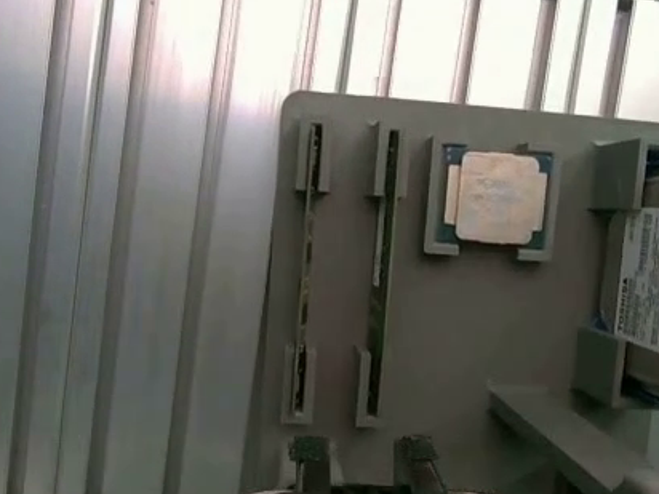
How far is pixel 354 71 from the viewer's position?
0.319 meters

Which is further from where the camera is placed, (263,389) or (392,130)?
(263,389)

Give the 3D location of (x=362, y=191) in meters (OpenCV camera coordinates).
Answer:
(0.016, -0.028, 0.313)

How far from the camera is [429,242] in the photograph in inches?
12.12

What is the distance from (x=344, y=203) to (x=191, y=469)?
0.158m

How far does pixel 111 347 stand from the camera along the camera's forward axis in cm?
31.5

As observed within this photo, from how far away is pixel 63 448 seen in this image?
315mm

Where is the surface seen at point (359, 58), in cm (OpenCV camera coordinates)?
(1.5, -9.5, 31.9)

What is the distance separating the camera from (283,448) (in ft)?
1.028

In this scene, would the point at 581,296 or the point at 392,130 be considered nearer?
the point at 392,130

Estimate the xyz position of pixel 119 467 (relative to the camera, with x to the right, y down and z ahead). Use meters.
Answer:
(-0.108, 0.114, 0.318)

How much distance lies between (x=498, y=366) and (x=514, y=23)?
0.176m

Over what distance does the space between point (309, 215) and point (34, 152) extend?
0.462 ft

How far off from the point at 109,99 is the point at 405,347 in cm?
19.2

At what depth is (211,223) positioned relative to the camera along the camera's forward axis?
0.316 meters

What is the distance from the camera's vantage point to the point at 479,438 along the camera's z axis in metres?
0.326

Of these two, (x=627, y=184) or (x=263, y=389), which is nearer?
(x=627, y=184)

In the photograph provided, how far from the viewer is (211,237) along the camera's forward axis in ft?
1.038

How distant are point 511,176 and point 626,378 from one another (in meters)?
0.109

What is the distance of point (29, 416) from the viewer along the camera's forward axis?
313 millimetres

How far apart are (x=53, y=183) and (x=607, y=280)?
0.916 ft
